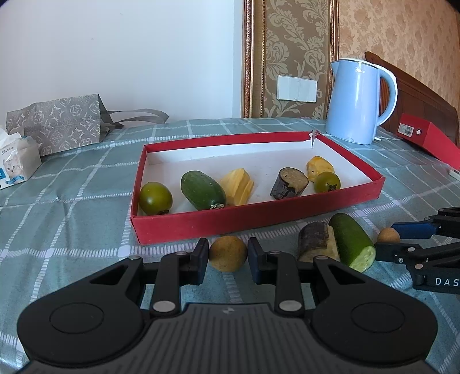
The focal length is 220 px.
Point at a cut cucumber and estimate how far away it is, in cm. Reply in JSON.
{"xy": [352, 242], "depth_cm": 15.4}
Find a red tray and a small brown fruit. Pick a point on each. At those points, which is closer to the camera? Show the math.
Red tray: at (253, 220), depth ≈ 19.7 cm
Small brown fruit: at (227, 253), depth ≈ 13.9 cm
Depths: 13.9 < 19.7
Answer: small brown fruit
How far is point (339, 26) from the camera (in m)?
0.589
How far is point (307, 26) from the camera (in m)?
0.582
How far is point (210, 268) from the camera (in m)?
0.168
